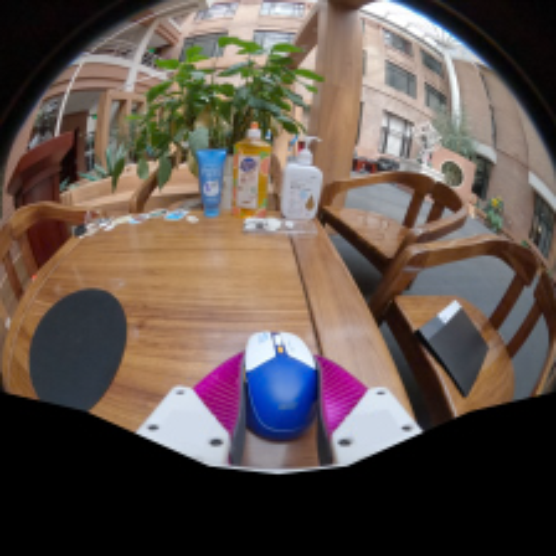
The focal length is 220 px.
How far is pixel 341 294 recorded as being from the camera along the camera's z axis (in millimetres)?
292

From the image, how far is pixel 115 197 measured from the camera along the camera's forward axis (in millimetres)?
1361

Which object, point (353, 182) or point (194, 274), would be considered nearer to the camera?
point (194, 274)

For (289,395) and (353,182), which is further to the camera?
(353,182)

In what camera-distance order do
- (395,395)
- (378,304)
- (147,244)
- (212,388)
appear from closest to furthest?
(212,388) < (395,395) < (147,244) < (378,304)

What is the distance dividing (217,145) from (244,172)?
1.640ft

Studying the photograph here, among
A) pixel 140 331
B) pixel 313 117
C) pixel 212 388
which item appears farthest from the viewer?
pixel 313 117

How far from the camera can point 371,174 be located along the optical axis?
1.120 m

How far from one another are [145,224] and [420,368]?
744 mm

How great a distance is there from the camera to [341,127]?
121.6 cm

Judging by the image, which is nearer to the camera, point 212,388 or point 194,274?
point 212,388

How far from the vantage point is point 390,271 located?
0.569 m

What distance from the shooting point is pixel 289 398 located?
11.8cm

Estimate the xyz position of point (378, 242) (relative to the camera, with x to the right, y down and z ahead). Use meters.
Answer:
(0.424, -0.150, 0.844)

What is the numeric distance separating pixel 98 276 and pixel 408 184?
1502 mm

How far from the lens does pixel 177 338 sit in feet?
0.680

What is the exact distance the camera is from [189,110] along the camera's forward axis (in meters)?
0.611

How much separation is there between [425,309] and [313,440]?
561 mm

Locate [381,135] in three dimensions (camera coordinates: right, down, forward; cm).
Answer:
(321.3, -444.9, 511.6)

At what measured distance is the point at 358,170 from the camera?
539.7cm

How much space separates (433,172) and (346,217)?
5237 mm

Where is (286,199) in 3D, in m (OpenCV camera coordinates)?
(0.019, -0.174, 0.465)

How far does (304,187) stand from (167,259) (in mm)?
315
